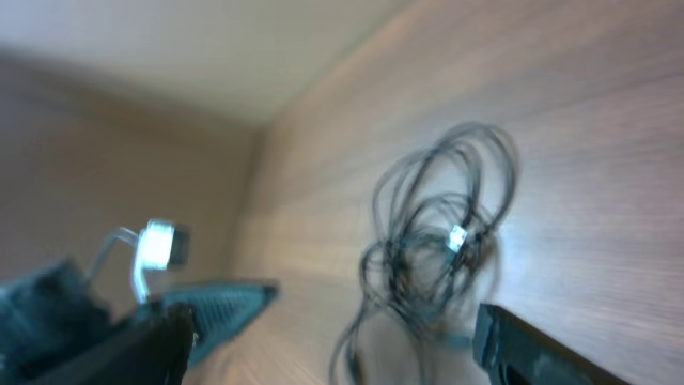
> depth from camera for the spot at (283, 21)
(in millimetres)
About 574 millimetres
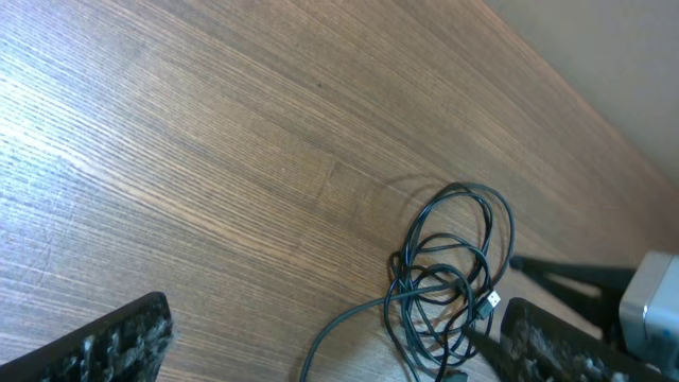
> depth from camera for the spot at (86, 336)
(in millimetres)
About 66 millimetres
